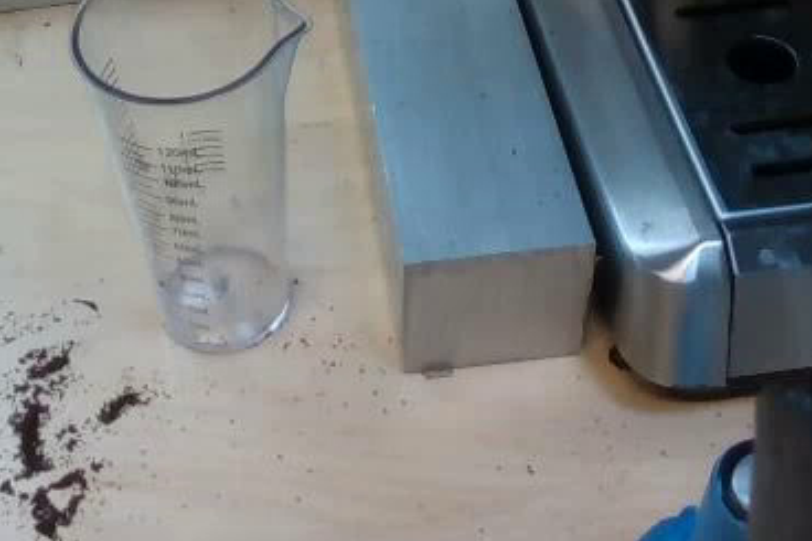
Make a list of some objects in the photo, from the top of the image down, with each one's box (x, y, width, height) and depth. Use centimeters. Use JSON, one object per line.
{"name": "coffee grounds", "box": [22, 344, 49, 38], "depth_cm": 39.9}
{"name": "coffee grounds", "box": [9, 393, 44, 86], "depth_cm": 38.6}

